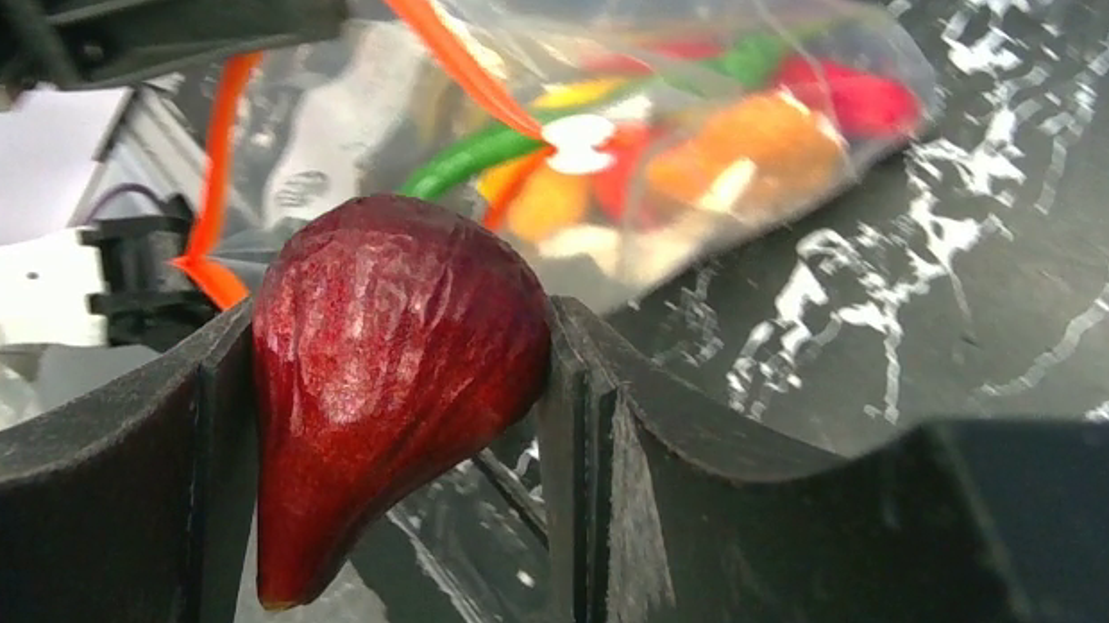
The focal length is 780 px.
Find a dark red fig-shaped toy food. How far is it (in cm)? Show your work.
Position in the image: (399, 299)
Edge pixels: (263, 283), (434, 479)
Apparent size = sqrt((434 - 263)^2 + (479 - 283)^2) = 260 px
Real size: about 3.9 cm
Depth = focal length * real size / apparent size = 780 * 3.9 / 260 = 11.7 cm
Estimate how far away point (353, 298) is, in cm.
11.1
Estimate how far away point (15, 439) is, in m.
0.078
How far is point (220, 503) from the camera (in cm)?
10.0
